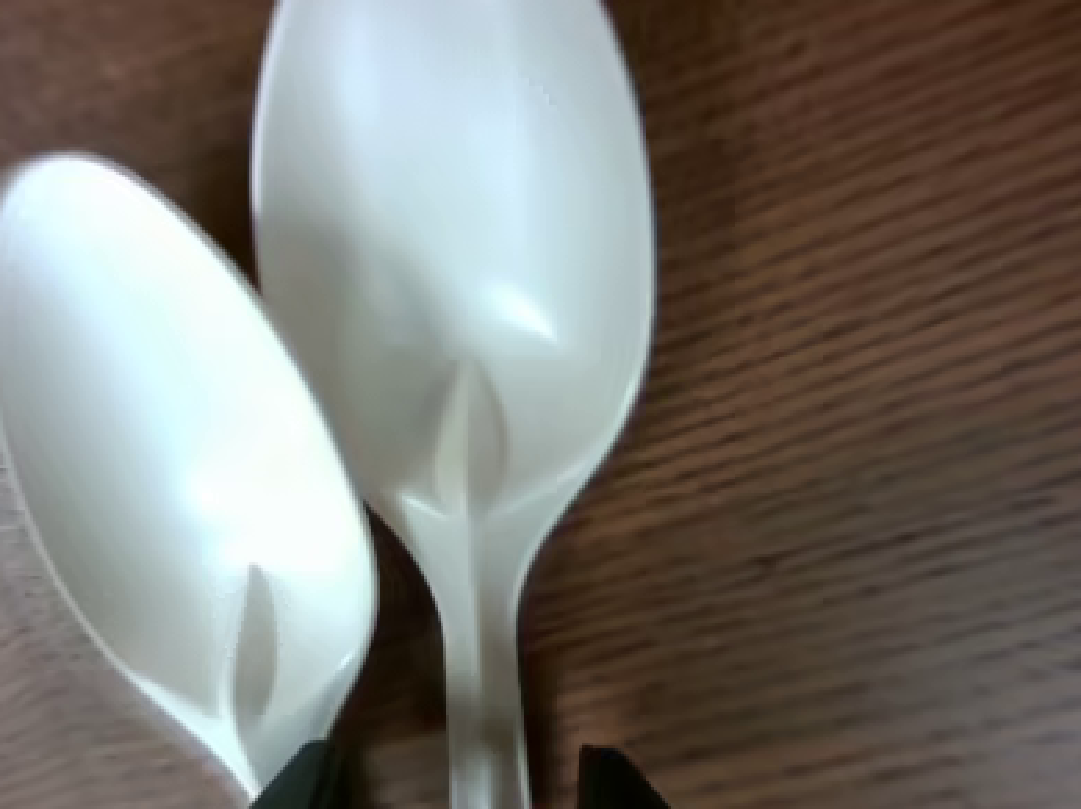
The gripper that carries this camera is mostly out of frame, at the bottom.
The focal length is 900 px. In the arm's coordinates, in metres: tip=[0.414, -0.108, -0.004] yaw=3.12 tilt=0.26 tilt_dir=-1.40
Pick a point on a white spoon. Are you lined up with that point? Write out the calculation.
White spoon: pixel (195, 516)
Where the gripper would land: (461, 760)
Gap right in the image ≈ -0.029 m
Gap up in the image ≈ 0.028 m
Image right, in the arm's axes = (cos(yaw), sin(yaw)) = (cos(3.12), sin(3.12)) = (-1.000, 0.022)
Image up, in the arm's axes = (-sin(yaw), cos(yaw)) = (-0.022, -1.000)
Move = gap right * image right + gap up * image up = -0.029 * (-1.000, 0.022) + 0.028 * (-0.022, -1.000) = (0.028, -0.029) m
Target = tip + move = (0.414, -0.108) + (0.028, -0.029) = (0.442, -0.137) m
Length of the move = sqrt(0.028^2 + (-0.029)^2) = 0.040 m
Lined up (within 0.02 m)? 0.040 >= 0.02, so no
